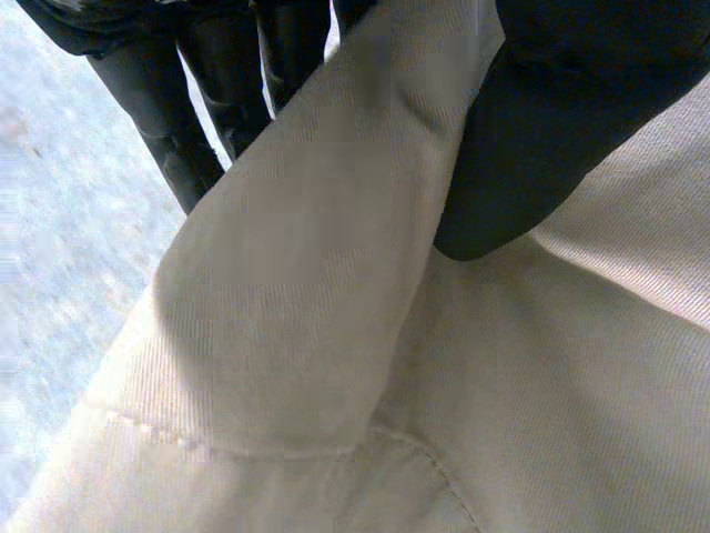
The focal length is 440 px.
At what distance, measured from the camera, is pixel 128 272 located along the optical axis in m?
0.476

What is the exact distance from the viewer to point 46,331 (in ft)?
1.487

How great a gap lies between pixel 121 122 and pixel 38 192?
0.111m

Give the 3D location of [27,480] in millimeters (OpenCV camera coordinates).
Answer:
(-344, 220, 453)

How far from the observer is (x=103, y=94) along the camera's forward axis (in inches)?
18.20

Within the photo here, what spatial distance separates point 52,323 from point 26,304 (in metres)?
0.031

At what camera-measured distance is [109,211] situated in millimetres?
468

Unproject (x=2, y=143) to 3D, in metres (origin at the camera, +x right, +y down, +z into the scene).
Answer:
(-0.357, -0.128, 0.436)

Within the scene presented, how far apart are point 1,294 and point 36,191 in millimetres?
111

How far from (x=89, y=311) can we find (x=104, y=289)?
2.8cm

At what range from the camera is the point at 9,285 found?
17.41 inches

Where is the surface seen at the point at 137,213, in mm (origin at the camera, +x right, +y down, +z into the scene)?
(-241, -62, 477)

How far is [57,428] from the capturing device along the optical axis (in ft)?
1.506

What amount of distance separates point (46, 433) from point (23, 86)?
0.361 metres

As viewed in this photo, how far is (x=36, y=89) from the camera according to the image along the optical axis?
443 millimetres

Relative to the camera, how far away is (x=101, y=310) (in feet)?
1.538

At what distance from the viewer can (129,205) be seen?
474mm

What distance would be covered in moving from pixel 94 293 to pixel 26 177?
13.6cm
